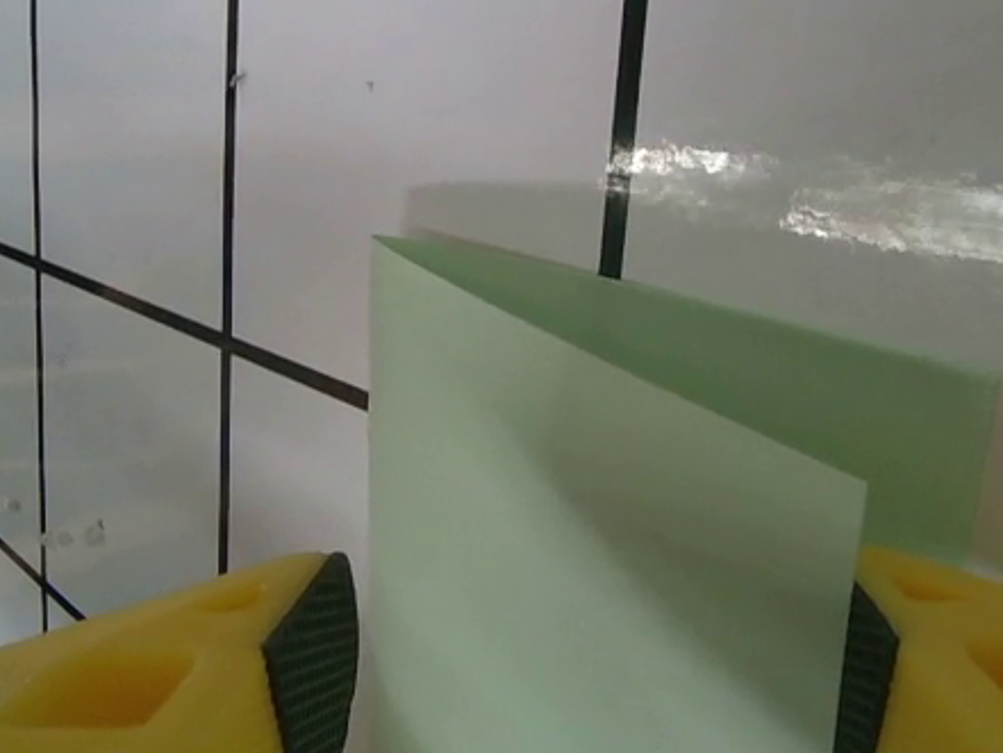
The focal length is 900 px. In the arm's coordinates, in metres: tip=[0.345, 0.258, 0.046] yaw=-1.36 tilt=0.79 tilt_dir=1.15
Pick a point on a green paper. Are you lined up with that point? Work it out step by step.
Green paper: at (615, 549)
Spot straight below the gripper: (681, 542)
Offset right in the image ≈ -0.011 m
Offset up in the image ≈ -0.004 m
Image right, in the arm's axes = (cos(yaw), sin(yaw)) = (cos(-1.36), sin(-1.36)) = (0.209, -0.978)
Image up, in the arm's axes = (-sin(yaw), cos(yaw)) = (0.978, 0.209)
Move = offset right × image right + offset up × image up = -0.011 × (0.209, -0.978) + (-0.004) × (0.978, 0.209) = (-0.006, 0.010) m
New position = tip + move = (0.345, 0.258) + (-0.006, 0.010) = (0.339, 0.268) m
Length of the move = √((-0.006)² + 0.010²) = 0.012 m
Lined up (within 0.02 m)? 0.012 < 0.02, so yes
